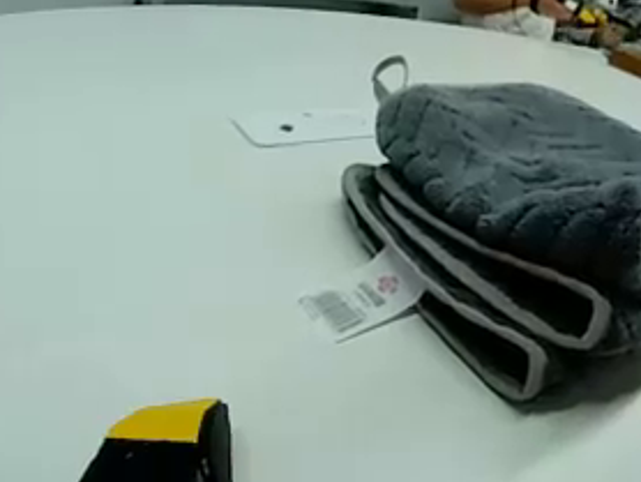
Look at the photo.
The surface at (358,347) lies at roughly 18.2 cm from the camera.
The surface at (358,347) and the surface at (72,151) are 22.7 cm apart.
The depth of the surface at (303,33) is 70.6 cm.
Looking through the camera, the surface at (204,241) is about 22.8 cm away.
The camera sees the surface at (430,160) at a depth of 22.2 cm.
